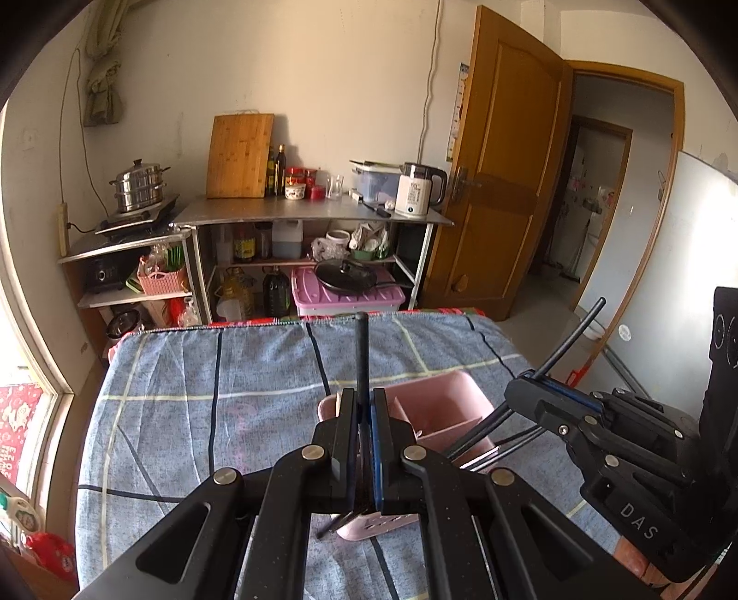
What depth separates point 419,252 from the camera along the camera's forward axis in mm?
1326

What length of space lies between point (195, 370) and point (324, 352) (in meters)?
0.212

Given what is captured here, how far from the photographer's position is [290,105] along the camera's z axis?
1.061m

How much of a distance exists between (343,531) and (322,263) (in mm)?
1255

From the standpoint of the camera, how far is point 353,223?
1.535 metres

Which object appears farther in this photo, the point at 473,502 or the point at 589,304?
the point at 589,304

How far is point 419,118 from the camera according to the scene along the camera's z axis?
126.3 cm

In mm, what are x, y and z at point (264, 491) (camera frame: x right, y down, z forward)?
(-29, 49, 68)

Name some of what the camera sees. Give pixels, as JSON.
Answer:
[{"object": "black chopstick", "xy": [361, 350]}]

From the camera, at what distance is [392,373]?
443 mm

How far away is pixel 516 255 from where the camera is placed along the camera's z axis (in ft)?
5.254

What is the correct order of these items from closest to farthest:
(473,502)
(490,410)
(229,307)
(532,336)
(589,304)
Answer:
(473,502), (490,410), (229,307), (532,336), (589,304)

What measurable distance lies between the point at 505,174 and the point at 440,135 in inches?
17.77

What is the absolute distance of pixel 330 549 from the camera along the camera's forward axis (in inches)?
8.65

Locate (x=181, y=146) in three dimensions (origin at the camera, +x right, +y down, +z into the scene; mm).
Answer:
(-926, -890, 994)

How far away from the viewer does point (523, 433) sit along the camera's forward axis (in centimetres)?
36.4

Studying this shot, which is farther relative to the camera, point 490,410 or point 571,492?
point 571,492

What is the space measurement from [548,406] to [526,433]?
0.326m
